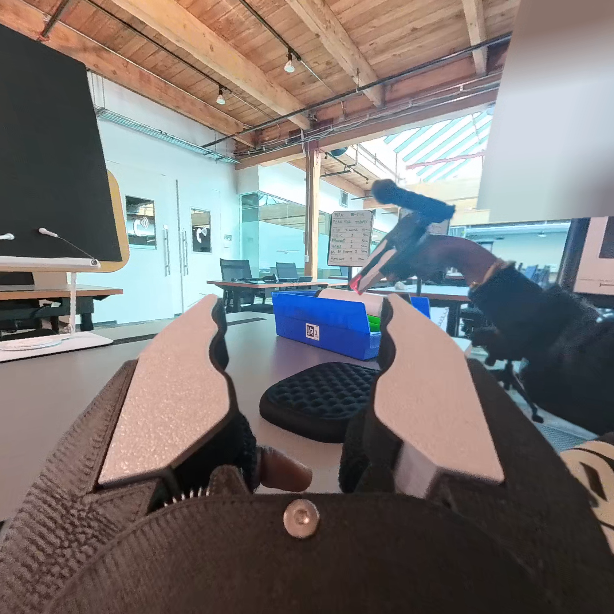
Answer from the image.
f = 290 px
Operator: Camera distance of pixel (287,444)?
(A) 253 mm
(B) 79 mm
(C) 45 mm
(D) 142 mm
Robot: A
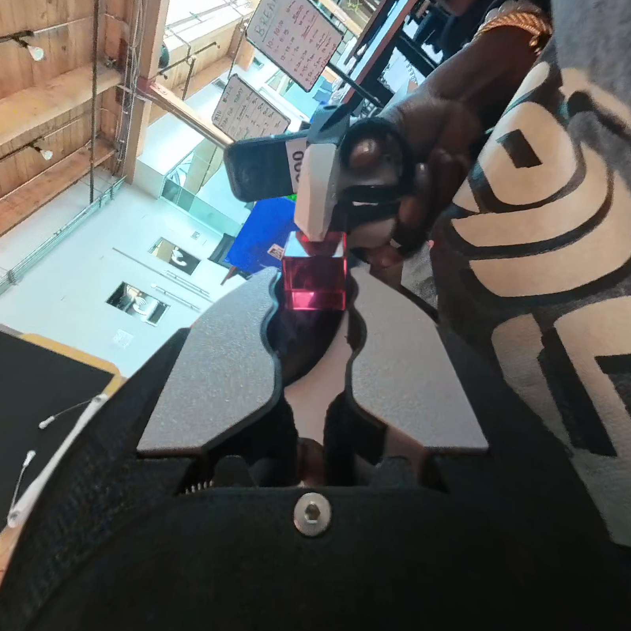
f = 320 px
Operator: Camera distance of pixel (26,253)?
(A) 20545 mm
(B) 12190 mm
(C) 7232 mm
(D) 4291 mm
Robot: D
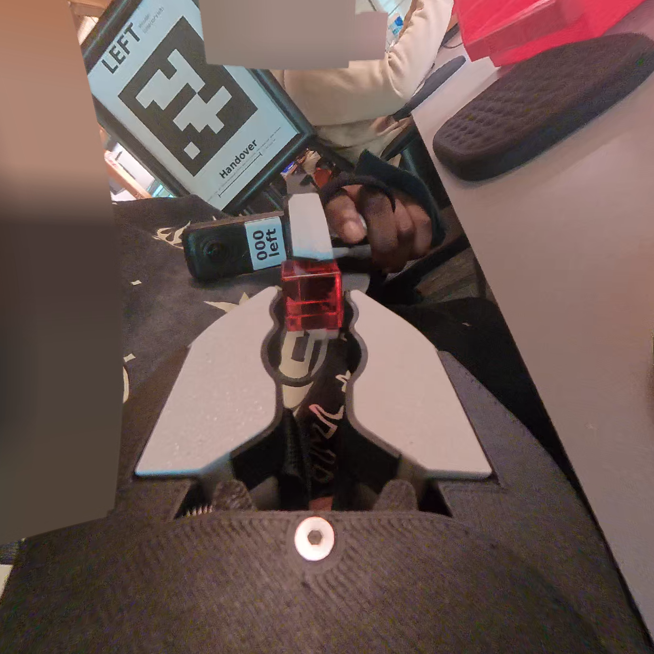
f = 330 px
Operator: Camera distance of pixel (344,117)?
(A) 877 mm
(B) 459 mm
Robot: A
